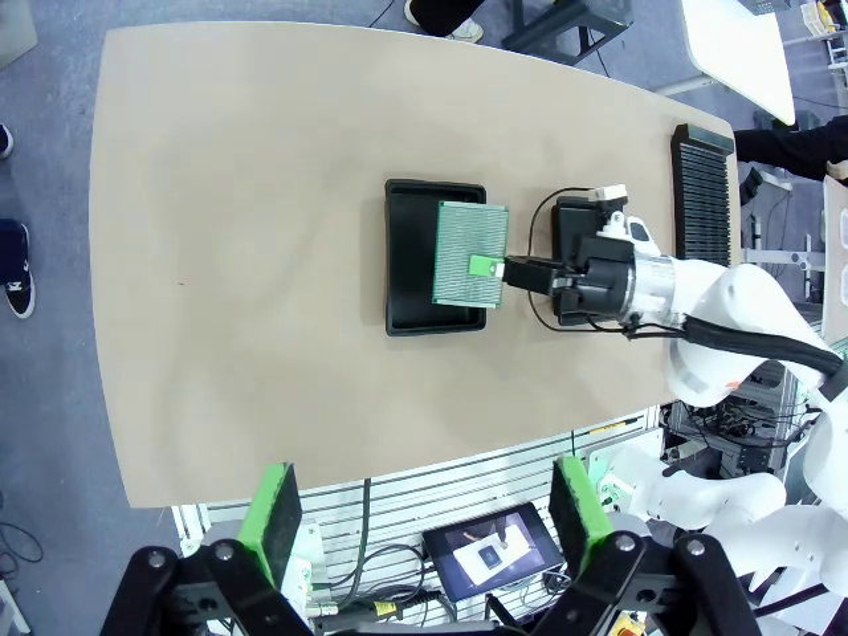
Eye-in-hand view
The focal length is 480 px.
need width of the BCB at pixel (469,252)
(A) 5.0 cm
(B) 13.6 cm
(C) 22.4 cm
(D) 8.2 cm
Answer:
(D)
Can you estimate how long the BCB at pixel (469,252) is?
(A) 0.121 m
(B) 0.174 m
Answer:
(A)
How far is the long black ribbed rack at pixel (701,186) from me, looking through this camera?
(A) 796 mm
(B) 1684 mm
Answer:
(A)
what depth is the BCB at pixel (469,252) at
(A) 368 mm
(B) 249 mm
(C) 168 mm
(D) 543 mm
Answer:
(D)
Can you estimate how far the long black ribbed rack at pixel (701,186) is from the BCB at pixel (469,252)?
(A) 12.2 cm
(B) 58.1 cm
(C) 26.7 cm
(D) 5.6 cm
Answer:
(B)
